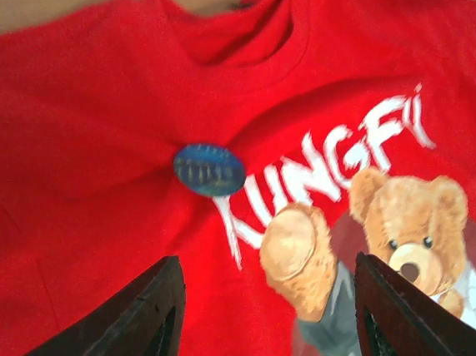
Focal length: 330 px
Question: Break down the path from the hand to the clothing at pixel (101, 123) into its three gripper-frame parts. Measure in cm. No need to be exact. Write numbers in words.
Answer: ten centimetres to the left, one centimetre up and eleven centimetres forward

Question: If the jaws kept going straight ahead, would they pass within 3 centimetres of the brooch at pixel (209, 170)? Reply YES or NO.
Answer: NO

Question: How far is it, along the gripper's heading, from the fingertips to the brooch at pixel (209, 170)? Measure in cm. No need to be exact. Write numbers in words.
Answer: eleven centimetres

